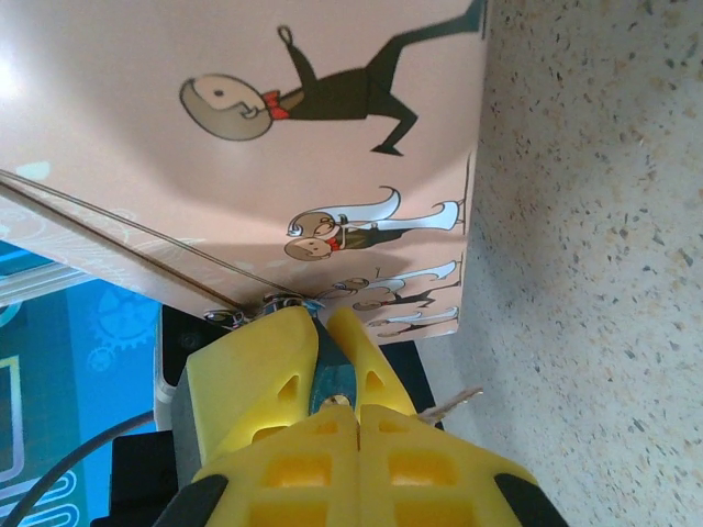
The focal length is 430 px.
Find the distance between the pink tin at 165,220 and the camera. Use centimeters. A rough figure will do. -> Looks like 8 centimeters.
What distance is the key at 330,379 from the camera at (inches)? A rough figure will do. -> Maybe 4 inches.
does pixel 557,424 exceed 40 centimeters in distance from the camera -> no
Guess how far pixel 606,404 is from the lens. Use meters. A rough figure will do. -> 0.16 meters, roughly.
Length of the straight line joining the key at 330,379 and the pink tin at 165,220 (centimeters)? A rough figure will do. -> It comes to 5 centimeters.
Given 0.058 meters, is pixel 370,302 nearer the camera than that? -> no
